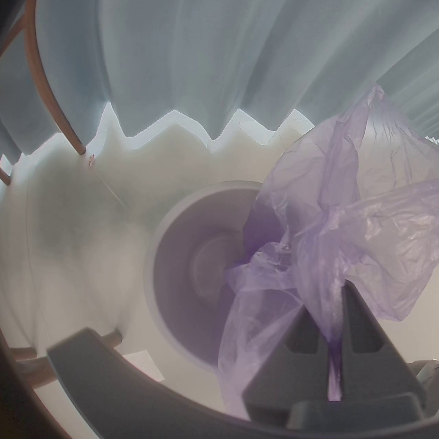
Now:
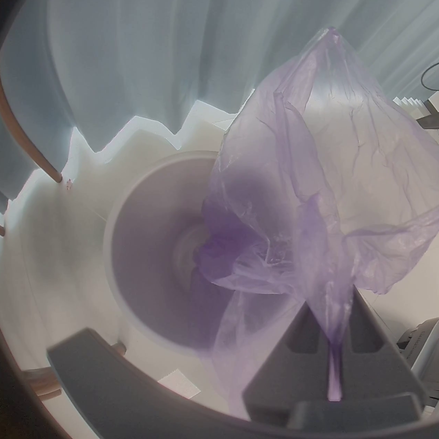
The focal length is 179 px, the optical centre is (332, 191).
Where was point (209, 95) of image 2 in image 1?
[252, 108]
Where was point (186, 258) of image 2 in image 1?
[203, 264]
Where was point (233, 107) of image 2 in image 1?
[274, 124]
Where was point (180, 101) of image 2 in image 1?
[227, 111]
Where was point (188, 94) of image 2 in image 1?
[234, 104]
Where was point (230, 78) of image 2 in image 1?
[278, 99]
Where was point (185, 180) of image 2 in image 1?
[231, 204]
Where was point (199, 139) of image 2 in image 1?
[234, 148]
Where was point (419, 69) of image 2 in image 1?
out of view
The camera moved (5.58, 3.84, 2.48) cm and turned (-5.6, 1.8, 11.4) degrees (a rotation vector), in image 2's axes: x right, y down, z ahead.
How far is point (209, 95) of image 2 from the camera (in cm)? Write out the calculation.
Same point in image 1: (252, 108)
Lens distortion: too large to triangulate
Estimated depth: about 41.0 cm
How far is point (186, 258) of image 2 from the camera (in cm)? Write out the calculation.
Same point in image 1: (203, 264)
Lens distortion: too large to triangulate
Estimated depth: about 30.3 cm
